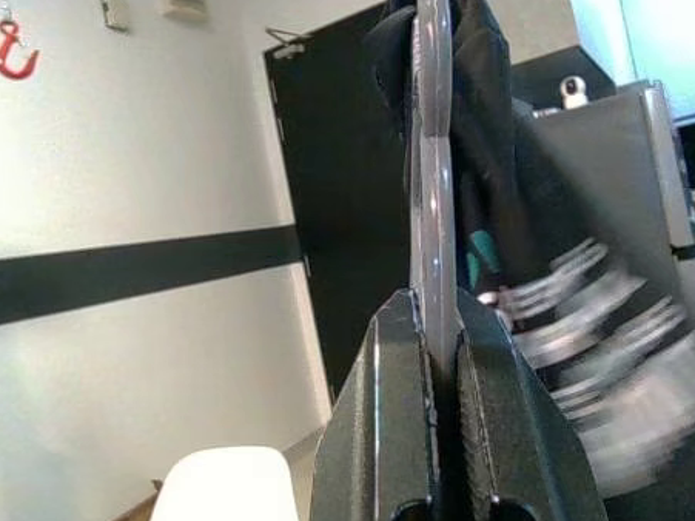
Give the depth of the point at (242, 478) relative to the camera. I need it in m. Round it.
around 1.00 m
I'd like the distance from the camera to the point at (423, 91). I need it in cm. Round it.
around 10 cm
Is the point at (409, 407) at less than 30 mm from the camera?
no
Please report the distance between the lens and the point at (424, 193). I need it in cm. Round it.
around 10 cm
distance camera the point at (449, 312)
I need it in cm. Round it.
around 9 cm
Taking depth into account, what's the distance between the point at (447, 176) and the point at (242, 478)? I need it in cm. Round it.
around 99 cm
